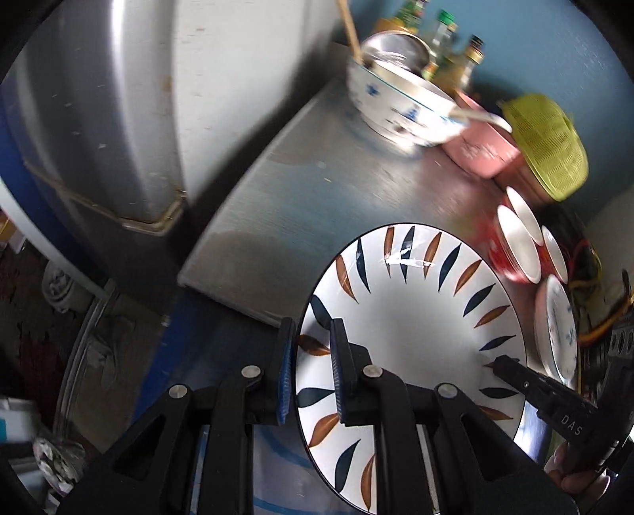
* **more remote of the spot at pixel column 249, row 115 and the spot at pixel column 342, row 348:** The spot at pixel column 249, row 115
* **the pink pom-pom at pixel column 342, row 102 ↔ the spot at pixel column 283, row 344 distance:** Not found
